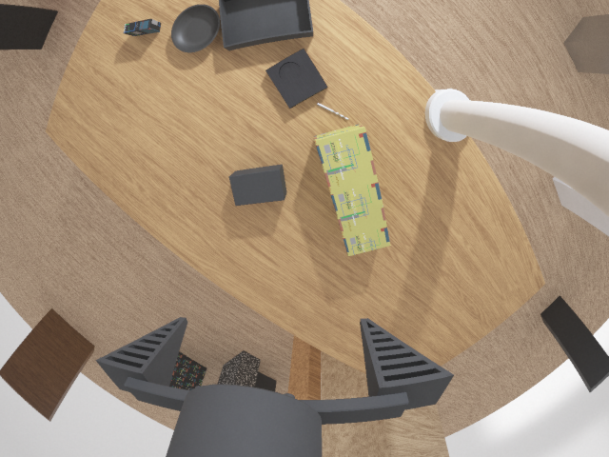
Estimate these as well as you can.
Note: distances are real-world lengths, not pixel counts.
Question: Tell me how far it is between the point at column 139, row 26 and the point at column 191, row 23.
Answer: about 9.4 cm

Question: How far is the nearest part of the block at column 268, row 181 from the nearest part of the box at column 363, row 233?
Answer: about 6.5 cm

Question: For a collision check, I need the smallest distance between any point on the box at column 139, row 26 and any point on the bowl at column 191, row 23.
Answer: about 3.6 cm

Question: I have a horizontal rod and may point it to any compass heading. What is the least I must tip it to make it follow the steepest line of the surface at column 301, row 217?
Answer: about 0 degrees

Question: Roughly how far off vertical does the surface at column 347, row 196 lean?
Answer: about 90 degrees

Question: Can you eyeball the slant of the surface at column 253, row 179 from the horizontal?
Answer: about 0 degrees

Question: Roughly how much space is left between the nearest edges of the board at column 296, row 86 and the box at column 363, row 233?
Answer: about 5.8 cm

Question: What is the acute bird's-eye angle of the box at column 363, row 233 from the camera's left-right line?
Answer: about 73 degrees

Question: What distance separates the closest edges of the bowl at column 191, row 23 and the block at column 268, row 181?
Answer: about 21.7 cm

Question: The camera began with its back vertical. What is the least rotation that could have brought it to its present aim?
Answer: about 64 degrees

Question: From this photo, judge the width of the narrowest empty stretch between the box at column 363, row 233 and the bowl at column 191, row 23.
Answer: about 23.1 cm

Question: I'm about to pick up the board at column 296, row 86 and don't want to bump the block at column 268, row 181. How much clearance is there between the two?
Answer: about 9.3 cm

